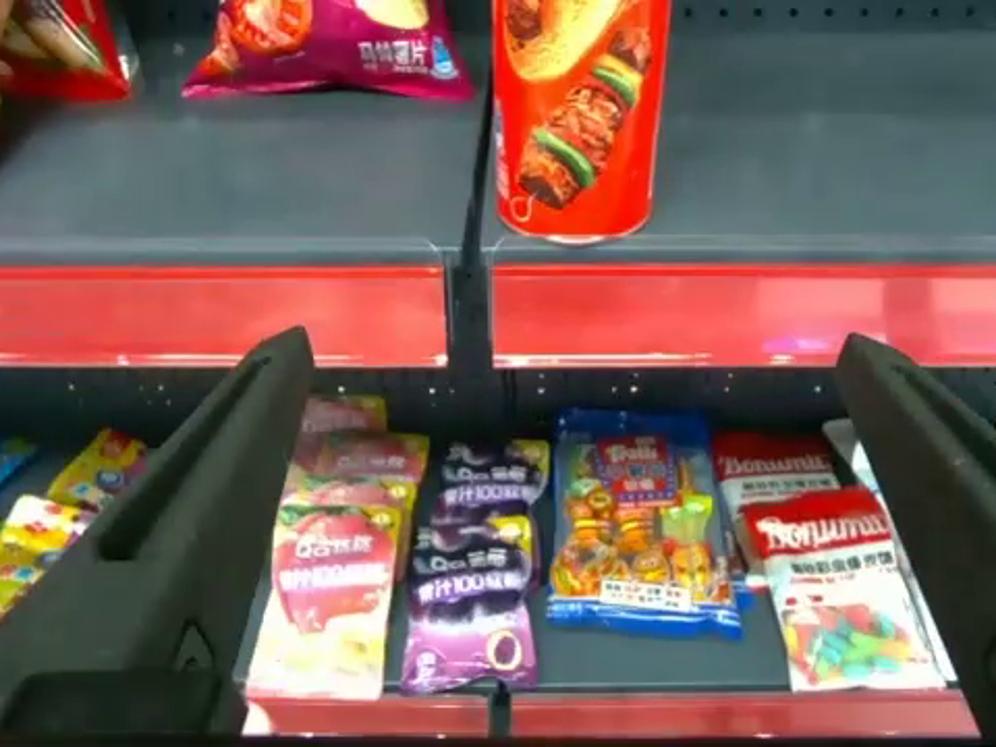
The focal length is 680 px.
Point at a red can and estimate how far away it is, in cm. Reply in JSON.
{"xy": [579, 115], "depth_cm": 23.3}
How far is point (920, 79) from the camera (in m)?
0.397
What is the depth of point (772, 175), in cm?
29.4
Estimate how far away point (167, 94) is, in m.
0.399
